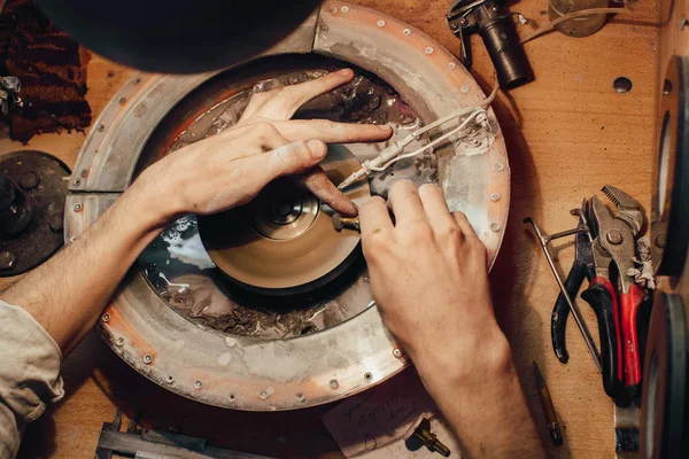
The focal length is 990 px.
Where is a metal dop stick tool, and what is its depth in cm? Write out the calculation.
Pixel: (563, 289)
Edge pixels: (529, 217), (600, 371)
Span in pixels = √((600 - 529)² + (371 - 217)²) = 170 px
Physical span ≈ 14.5 cm
Depth = focal length × physical span / span in pixels = 990 × 14.5 / 170 = 84.4 cm
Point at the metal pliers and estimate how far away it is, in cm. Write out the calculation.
Pixel: (631, 292)
Edge pixels: (610, 186), (633, 395)
Span in pixels = √((633 - 610)² + (395 - 186)²) = 210 px
Physical span ≈ 17.2 cm
Depth = focal length × physical span / span in pixels = 990 × 17.2 / 210 = 81.1 cm
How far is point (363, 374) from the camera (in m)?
0.784
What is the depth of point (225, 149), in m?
0.797
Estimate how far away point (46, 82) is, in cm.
94.5
